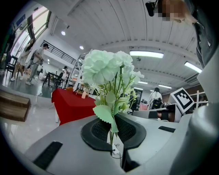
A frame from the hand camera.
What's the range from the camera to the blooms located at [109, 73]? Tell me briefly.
Estimated at 9.3 centimeters.

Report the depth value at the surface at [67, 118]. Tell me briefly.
I'd estimate 36.9 centimeters.

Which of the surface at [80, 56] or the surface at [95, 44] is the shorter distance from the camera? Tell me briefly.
The surface at [80, 56] sits closer.

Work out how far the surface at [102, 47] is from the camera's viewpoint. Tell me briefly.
Close to 195.1 centimeters.

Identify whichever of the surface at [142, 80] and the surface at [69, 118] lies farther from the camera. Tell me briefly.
The more distant is the surface at [142, 80].

